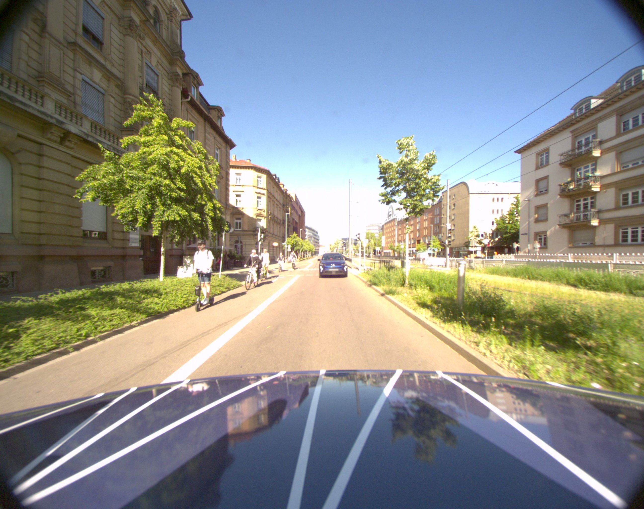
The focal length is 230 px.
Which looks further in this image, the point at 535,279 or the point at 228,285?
the point at 535,279

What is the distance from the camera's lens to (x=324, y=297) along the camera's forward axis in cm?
872

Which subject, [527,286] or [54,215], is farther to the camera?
[527,286]

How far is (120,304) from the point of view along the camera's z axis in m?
5.83

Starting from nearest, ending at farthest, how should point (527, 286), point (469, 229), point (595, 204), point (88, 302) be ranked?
point (88, 302) → point (527, 286) → point (595, 204) → point (469, 229)

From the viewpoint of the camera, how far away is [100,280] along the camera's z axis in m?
10.8

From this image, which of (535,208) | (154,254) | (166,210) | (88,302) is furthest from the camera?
(535,208)

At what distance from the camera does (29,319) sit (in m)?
4.71

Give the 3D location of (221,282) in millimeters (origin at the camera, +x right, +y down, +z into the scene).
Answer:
(-4576, 1150, 10140)

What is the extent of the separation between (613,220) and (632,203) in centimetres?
160

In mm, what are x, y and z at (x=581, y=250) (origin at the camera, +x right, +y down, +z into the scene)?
(25434, -674, 22276)

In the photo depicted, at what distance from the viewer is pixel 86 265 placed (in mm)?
10040

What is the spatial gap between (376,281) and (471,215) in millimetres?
54524

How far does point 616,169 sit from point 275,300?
30.8m

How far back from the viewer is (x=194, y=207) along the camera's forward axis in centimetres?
955

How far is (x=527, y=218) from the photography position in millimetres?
28437

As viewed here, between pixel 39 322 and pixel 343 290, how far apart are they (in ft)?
28.0

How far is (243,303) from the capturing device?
7.92 meters

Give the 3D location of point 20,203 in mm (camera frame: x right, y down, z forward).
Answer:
(-10648, -1859, 7938)

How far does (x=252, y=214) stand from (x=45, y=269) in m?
30.0

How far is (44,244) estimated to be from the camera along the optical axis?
8502 millimetres

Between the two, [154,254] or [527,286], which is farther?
[154,254]

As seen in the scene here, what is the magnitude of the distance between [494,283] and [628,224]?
18813mm
